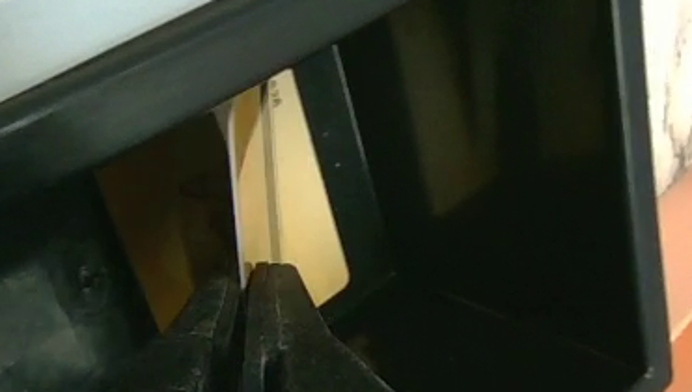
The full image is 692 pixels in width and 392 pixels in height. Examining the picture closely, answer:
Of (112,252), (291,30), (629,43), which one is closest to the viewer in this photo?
(291,30)

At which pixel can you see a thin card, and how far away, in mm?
(295, 189), 202 mm

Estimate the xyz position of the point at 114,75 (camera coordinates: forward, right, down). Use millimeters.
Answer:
(85, -25, -13)

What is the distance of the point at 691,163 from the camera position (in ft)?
1.135

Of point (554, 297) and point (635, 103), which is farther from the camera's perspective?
point (554, 297)

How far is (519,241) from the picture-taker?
0.619ft

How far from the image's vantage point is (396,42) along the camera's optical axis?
184 mm

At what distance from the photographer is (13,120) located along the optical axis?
0.258 ft

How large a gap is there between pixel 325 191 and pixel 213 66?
0.386 ft

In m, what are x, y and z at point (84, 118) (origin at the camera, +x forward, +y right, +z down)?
(0.083, -0.028, -0.008)

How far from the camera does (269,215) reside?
0.197 metres

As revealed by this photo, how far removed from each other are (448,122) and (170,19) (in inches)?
4.12

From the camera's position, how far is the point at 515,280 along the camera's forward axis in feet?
0.641

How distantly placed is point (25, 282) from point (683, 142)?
27.1cm

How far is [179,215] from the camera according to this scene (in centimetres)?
17.1

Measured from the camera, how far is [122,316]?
0.177m

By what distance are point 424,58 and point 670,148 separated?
18.7 centimetres

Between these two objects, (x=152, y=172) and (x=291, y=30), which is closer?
(x=291, y=30)
